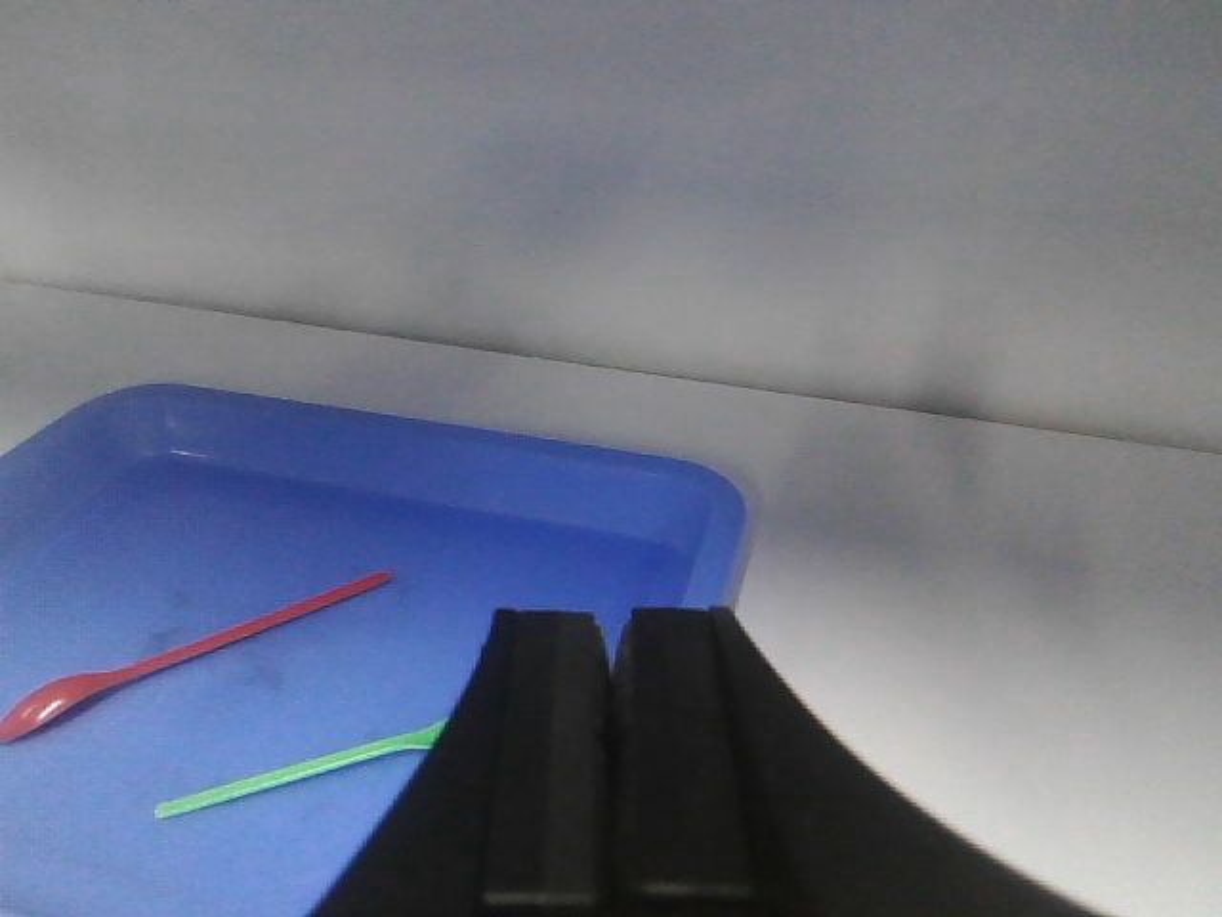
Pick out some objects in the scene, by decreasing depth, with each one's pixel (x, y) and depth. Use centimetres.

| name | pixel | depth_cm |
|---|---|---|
| blue plastic tray | [140, 522] | 43.0 |
| red plastic spoon | [48, 702] | 32.9 |
| green plastic spoon | [422, 740] | 31.8 |

